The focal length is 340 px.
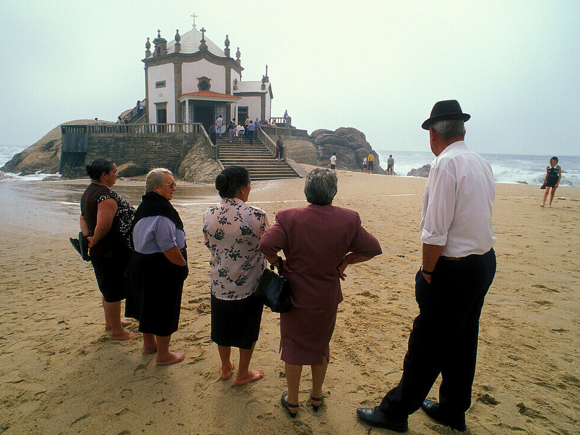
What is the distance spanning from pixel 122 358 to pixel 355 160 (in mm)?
39371

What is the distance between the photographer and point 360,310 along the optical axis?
4051 mm

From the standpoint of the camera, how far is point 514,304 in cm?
420

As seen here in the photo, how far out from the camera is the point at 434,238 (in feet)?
6.68

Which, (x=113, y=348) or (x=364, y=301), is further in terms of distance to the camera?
(x=364, y=301)

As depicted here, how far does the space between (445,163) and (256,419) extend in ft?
6.91

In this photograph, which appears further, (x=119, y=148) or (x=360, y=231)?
(x=119, y=148)

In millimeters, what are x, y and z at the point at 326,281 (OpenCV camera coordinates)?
(232, 414, 2236)

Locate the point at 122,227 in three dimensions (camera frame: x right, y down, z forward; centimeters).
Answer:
(-157, 9, 317)

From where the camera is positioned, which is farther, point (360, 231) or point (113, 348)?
point (113, 348)

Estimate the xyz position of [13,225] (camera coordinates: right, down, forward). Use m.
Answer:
(-7.16, 0.20, 8.63)

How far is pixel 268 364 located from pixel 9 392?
2061mm

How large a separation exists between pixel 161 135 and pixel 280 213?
2333 cm

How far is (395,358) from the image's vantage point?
314 centimetres

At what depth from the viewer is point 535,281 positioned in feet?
16.0

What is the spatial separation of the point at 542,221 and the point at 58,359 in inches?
414

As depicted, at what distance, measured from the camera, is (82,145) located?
85.7ft

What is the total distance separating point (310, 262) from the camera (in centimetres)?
219

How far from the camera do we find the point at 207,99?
26.4m

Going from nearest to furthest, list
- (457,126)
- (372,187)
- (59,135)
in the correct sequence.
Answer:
(457,126) < (372,187) < (59,135)

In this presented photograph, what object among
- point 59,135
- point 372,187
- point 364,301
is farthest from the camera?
point 59,135

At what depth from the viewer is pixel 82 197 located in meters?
3.29

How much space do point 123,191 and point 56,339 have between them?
44.3 feet
